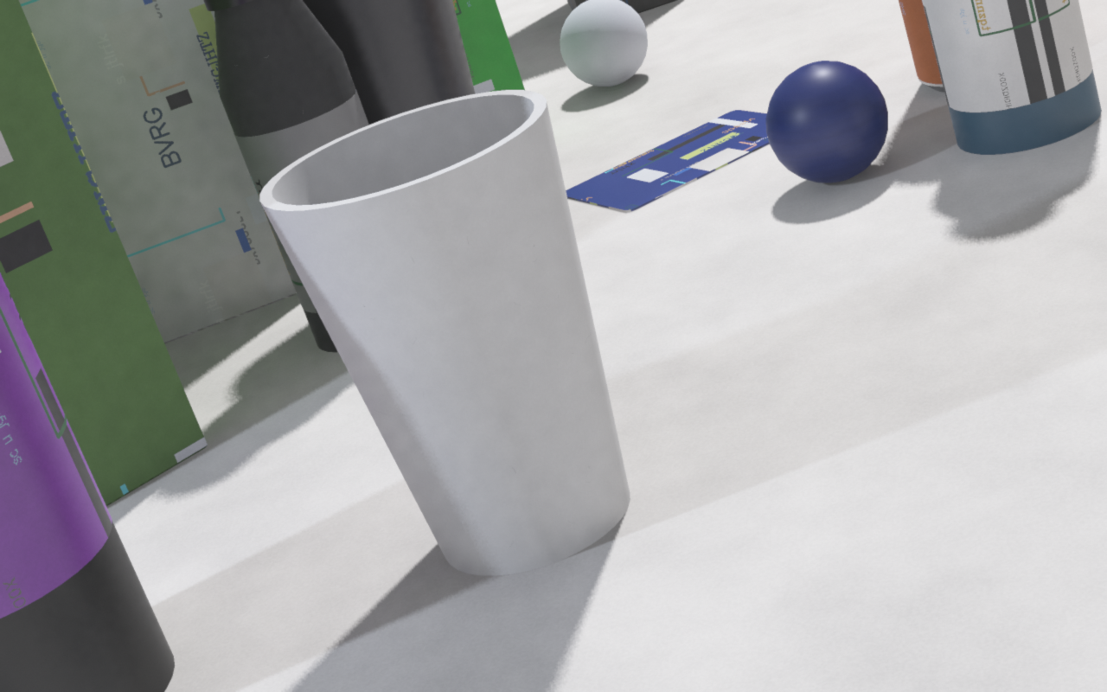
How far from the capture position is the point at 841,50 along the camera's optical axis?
77.8 centimetres

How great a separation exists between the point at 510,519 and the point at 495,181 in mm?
83

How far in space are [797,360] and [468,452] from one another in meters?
0.12

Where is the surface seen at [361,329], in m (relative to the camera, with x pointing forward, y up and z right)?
(0.417, 0.004, -0.043)

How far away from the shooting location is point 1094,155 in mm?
576

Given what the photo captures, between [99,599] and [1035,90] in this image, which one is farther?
[1035,90]

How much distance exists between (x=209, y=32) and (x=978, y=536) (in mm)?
380

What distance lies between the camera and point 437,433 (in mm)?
426

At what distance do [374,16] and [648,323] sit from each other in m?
0.15

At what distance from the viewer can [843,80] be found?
0.61m

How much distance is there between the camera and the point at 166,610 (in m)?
0.48

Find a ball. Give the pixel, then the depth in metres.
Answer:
[604,42], 0.819 metres

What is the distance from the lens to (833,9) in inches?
33.36

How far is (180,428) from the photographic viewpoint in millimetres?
577

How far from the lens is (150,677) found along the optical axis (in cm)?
43.9

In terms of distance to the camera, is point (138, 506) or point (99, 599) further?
point (138, 506)

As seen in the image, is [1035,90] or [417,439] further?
[1035,90]

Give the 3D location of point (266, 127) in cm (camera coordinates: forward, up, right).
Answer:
(59.6, 7.0, -9.2)
